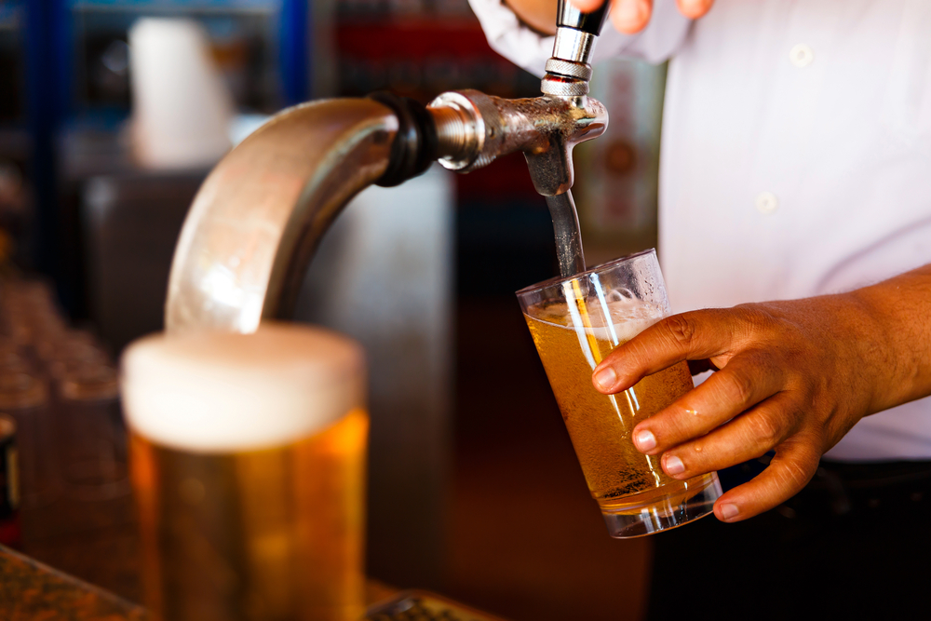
**Question:** i need the depth for the glass of beer seen at column 614, row 417
Answer in cm. Roughly is fine. Return JSON.
**Answer:** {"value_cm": 62}

**Question:** I'm trying to figure out if the white foam on beer seen at column 240, row 386 or the stream of beer seen at column 566, row 234 is closer to the camera. Which? Return JSON.
**Answer:** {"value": "white foam on beer"}

**Question:** Between the spot at column 561, row 371 and the spot at column 144, row 477, what's closest to the camera? Return JSON.
**Answer:** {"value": "spot at column 144, row 477"}

**Question:** Camera distance of the glass rim (cm)? Roughly is fine. Return JSON.
**Answer:** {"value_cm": 61}

**Question:** How much distance lies between the stream of beer seen at column 566, row 234 and the white foam on beer seen at column 240, row 386, point to point (cm)? Roughly is fine. Return JSON.
**Answer:** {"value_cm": 23}

**Question:** Distance of the glass rim seen at column 585, row 274 relative to the glass of beer seen at column 614, row 417 (cm)? Roughly is fine. Return JSON.
**Answer:** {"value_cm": 7}

